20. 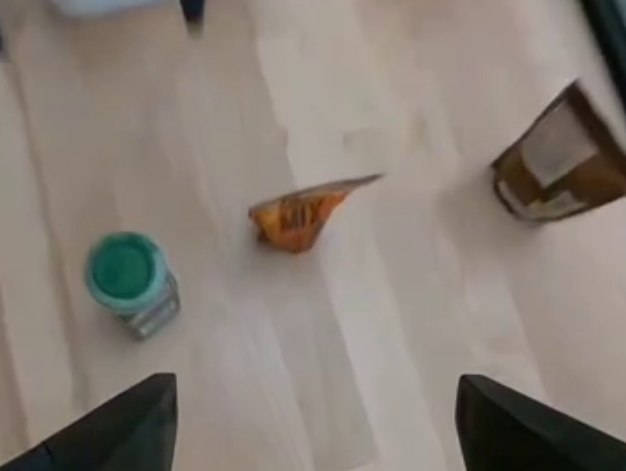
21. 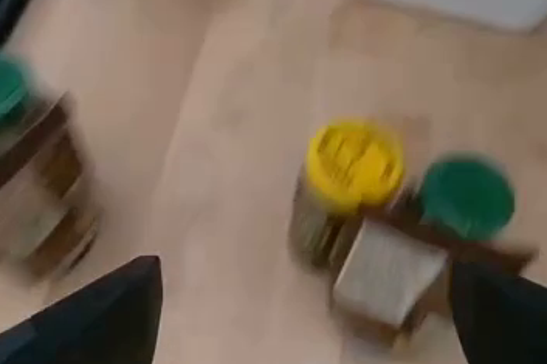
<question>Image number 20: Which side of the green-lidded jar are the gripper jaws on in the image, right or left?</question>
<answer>Right</answer>
